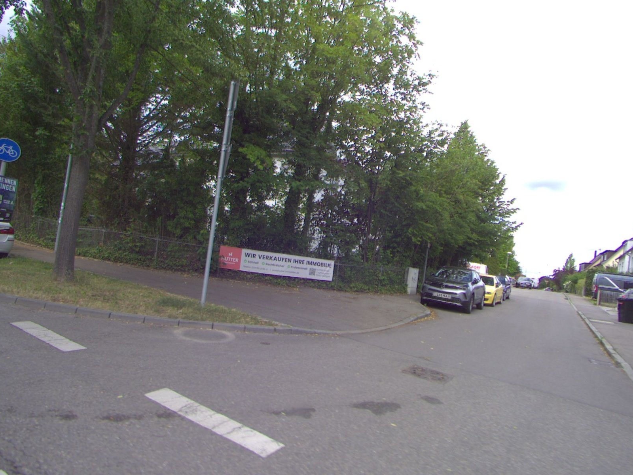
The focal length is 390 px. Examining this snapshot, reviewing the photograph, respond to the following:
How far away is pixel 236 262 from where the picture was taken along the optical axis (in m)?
12.8

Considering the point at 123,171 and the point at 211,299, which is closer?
the point at 211,299

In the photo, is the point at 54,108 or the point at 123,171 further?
the point at 123,171

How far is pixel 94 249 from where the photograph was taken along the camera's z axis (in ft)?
44.2

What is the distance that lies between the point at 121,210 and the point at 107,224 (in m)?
0.79

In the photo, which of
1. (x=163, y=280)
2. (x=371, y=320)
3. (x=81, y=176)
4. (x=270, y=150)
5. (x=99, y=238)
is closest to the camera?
(x=81, y=176)

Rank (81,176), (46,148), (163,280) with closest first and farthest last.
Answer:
1. (81,176)
2. (163,280)
3. (46,148)

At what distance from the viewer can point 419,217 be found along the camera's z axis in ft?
51.3

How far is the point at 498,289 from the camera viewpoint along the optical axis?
1834 centimetres

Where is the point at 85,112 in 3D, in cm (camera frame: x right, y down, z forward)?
(-432, -225, 754)

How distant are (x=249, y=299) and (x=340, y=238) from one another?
4.89 m

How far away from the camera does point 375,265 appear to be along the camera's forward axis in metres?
15.9

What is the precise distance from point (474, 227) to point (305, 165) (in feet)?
39.9

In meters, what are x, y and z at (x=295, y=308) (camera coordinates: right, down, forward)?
(-0.49, 1.63, 9.25)

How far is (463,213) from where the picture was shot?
19341mm

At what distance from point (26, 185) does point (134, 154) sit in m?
4.51

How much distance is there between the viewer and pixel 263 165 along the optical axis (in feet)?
35.1

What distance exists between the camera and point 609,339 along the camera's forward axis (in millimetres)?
10898

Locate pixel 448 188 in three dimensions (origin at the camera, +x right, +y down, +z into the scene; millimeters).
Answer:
(6178, -2193, 18140)

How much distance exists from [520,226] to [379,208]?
9.20m

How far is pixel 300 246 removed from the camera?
44.9 ft

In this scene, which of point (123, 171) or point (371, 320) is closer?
point (371, 320)

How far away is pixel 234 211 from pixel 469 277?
9.29 metres
